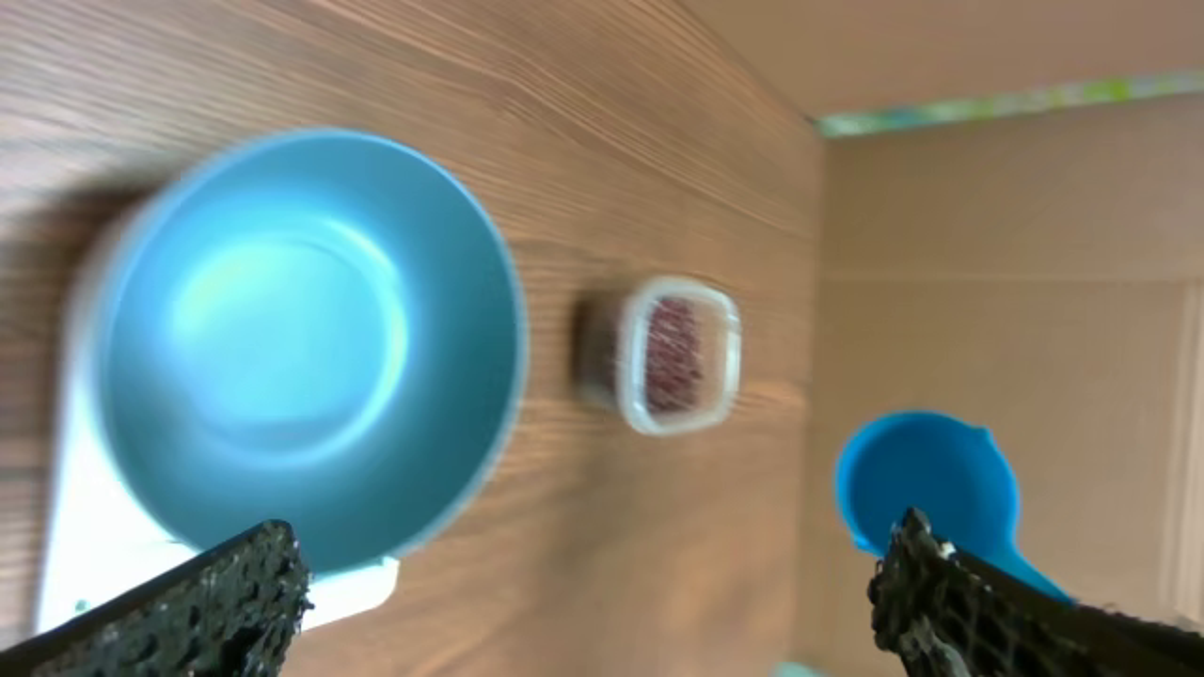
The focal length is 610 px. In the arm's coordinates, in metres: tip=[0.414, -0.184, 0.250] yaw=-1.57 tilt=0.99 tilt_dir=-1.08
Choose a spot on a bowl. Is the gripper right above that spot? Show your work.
Bowl: at (307, 360)
Where the gripper would land: (146, 410)
Gap right in the image: about 0.070 m
Gap up in the image: about 0.013 m
Image right, in the arm's axes = (cos(yaw), sin(yaw)) = (cos(-1.57), sin(-1.57)) = (0.001, -1.000)
Image up, in the arm's axes = (-sin(yaw), cos(yaw)) = (1.000, 0.001)
Move = gap right * image right + gap up * image up = 0.070 * (0.001, -1.000) + 0.013 * (1.000, 0.001) = (0.013, -0.070) m
Target = tip + move = (0.414, -0.184) + (0.013, -0.070) = (0.427, -0.254) m
Distance to move = sqrt(0.013^2 + (-0.070)^2) = 0.071 m
Lined up (within 0.02 m)? 0.071 >= 0.02, so no
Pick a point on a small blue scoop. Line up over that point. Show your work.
Small blue scoop: at (922, 461)
Where the gripper would land: (146, 410)
Gap right in the image: about 0.317 m
Gap up in the image: about -0.049 m
Image right, in the arm's axes = (cos(yaw), sin(yaw)) = (cos(-1.57), sin(-1.57)) = (0.001, -1.000)
Image up, in the arm's axes = (-sin(yaw), cos(yaw)) = (1.000, 0.001)
Move = gap right * image right + gap up * image up = 0.317 * (0.001, -1.000) + (-0.049) * (1.000, 0.001) = (-0.049, -0.317) m
Target = tip + move = (0.414, -0.184) + (-0.049, -0.317) = (0.365, -0.501) m
Distance to move = sqrt((-0.049)^2 + (-0.317)^2) = 0.321 m
Already lined up (within 0.02 m)? 0.321 >= 0.02, so no
